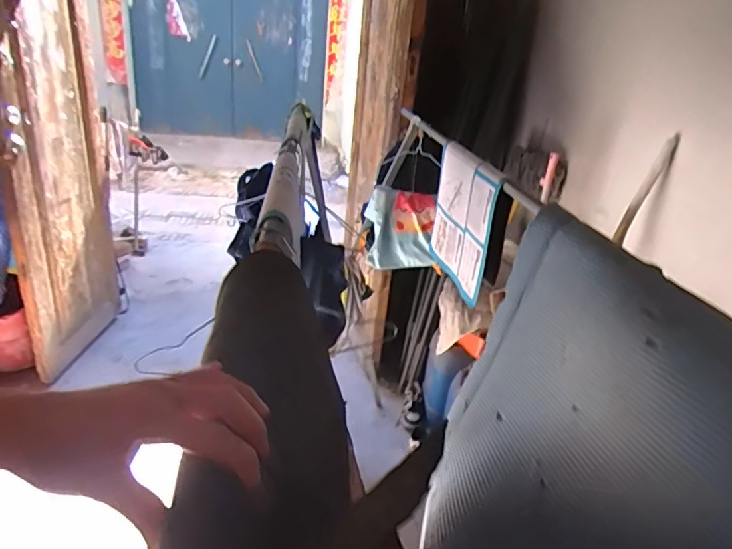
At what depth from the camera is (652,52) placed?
1.61 meters

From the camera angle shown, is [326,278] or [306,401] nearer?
[306,401]

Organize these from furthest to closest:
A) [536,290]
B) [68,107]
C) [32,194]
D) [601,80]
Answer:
[68,107], [32,194], [601,80], [536,290]

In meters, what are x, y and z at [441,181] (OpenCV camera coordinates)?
(0.204, -0.247, 1.383)

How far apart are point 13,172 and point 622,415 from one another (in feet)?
7.15

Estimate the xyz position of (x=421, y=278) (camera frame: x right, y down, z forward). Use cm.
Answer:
(24.2, 1.9, 225.4)

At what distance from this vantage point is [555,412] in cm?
70.7

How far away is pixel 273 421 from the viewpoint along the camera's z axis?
653 mm

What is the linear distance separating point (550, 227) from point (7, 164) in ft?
6.41

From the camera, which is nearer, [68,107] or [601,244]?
[601,244]

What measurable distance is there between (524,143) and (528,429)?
167.0 centimetres

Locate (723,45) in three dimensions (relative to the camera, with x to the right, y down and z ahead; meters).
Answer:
(0.987, -0.632, 1.421)

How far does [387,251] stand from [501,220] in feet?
2.16

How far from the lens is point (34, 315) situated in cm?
222.6

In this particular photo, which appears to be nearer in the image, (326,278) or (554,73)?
(326,278)

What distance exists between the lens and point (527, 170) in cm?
202.1

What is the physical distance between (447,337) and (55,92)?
5.838ft

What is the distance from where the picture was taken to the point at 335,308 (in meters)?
1.24

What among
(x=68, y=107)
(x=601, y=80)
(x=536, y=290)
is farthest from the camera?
(x=68, y=107)

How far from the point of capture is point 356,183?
2403 millimetres

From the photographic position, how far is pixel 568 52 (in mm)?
1967

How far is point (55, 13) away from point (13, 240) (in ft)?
2.81

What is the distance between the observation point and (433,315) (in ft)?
7.46
